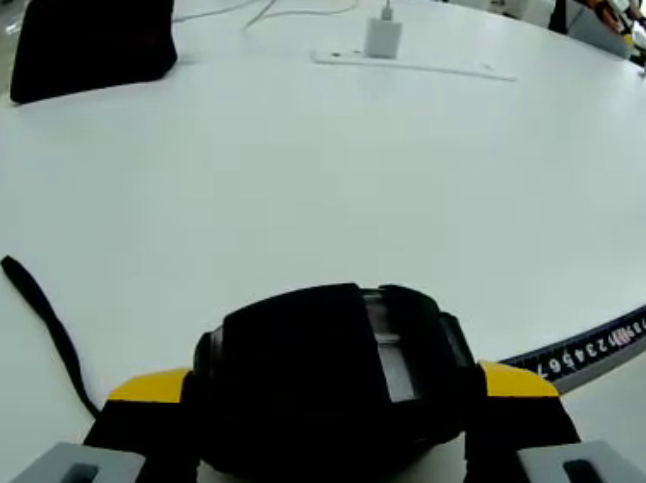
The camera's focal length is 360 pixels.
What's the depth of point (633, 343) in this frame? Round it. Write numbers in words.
sixteen centimetres
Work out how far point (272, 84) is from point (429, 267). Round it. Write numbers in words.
twenty-seven centimetres
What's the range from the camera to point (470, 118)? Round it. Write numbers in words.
thirty-four centimetres
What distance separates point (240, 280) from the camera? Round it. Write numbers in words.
nineteen centimetres
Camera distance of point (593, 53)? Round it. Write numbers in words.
eighty-four centimetres
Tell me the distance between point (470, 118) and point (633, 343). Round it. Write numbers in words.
twenty-seven centimetres
